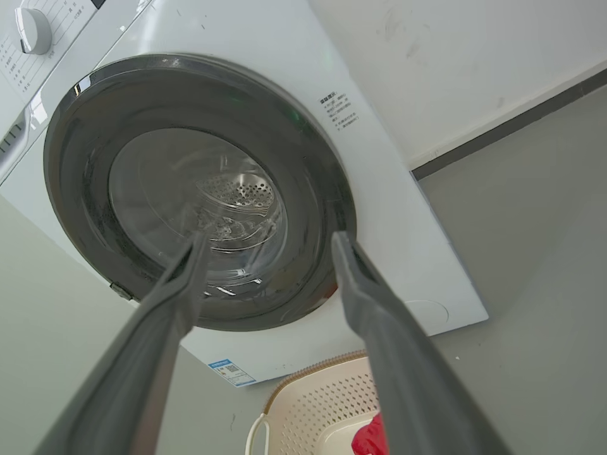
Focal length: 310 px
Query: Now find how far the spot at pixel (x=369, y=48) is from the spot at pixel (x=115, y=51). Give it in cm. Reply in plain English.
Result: The real-world distance between the spot at pixel (x=115, y=51) and the spot at pixel (x=369, y=48) is approximately 70.6 centimetres.
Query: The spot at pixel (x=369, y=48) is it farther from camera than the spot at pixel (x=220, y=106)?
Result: Yes
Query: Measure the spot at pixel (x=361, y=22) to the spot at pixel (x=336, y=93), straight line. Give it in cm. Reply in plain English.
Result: The Euclidean distance from the spot at pixel (x=361, y=22) to the spot at pixel (x=336, y=93) measures 60.4 centimetres.
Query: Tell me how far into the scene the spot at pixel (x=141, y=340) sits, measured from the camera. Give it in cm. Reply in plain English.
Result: The picture puts the spot at pixel (x=141, y=340) at a depth of 7.1 centimetres.
